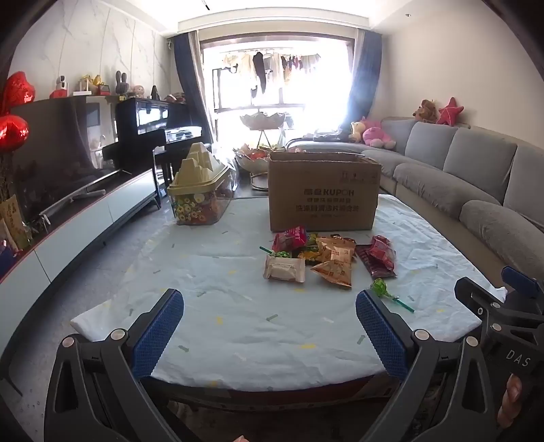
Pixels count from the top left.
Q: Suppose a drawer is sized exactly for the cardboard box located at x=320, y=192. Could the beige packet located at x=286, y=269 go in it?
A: yes
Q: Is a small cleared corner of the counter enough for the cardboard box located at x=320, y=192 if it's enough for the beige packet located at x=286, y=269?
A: no
